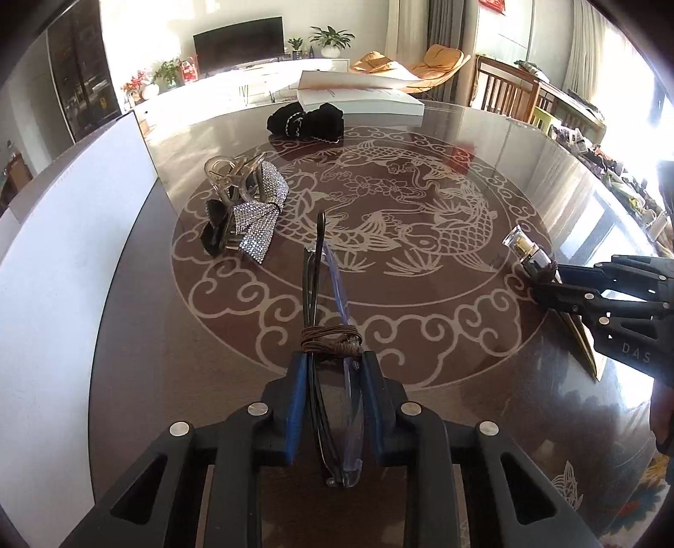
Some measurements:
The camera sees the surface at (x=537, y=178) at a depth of 27.9 cm.
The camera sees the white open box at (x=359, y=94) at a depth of 36.6 cm.
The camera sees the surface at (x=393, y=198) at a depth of 21.5 cm.
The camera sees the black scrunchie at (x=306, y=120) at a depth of 27.0 cm.
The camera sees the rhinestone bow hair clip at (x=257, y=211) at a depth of 16.6 cm.
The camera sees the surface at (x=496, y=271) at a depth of 16.8 cm.
